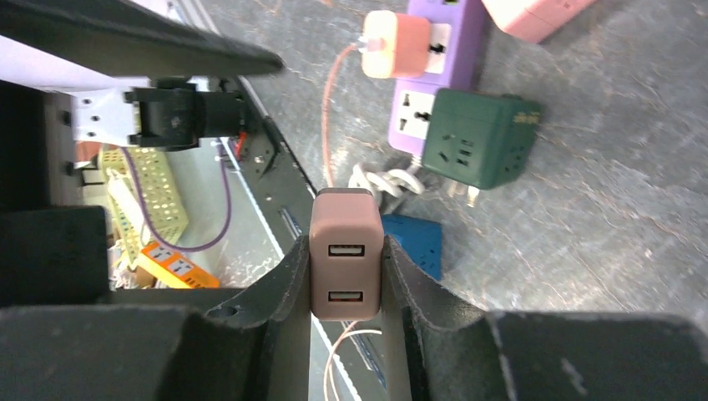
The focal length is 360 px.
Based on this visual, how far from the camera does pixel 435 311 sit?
0.242 feet

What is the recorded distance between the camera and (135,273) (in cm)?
74.2

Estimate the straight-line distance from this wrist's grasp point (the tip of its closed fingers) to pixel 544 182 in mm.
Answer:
176

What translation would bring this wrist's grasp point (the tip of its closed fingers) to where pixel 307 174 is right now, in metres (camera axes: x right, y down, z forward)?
(-0.053, -0.051, 0.295)

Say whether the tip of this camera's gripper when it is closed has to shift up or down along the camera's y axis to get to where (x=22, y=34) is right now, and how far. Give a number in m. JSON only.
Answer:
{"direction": "up", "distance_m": 0.064}

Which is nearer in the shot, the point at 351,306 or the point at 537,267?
the point at 351,306

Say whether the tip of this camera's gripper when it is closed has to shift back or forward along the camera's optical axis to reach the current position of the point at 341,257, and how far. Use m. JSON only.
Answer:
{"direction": "back", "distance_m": 0.025}

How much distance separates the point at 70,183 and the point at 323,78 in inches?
11.63

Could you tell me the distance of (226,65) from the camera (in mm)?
129

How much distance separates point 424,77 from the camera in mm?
274

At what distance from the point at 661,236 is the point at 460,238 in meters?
0.133

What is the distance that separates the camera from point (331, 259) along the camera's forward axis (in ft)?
0.407

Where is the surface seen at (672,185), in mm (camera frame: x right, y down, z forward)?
(184, -10, 206)

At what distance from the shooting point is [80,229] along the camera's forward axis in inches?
5.46

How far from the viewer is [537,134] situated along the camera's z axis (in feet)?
0.829

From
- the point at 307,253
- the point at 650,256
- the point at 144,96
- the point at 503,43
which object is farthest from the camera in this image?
the point at 144,96

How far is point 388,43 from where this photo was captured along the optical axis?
9.44 inches

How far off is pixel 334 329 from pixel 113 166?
0.686m

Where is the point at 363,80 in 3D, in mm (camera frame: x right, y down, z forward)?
(11, -120, 358)

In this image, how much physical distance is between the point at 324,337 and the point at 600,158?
0.373 m

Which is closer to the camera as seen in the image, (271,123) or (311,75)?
(311,75)

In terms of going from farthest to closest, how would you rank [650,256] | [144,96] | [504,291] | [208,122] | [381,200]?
[208,122]
[144,96]
[381,200]
[504,291]
[650,256]

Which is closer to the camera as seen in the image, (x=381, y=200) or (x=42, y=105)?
(x=42, y=105)

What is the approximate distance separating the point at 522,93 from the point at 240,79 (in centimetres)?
40.1

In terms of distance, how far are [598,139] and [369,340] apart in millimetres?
303

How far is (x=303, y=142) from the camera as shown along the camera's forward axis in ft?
1.449

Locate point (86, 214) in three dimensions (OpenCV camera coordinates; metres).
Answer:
(-0.105, 0.005, 0.142)
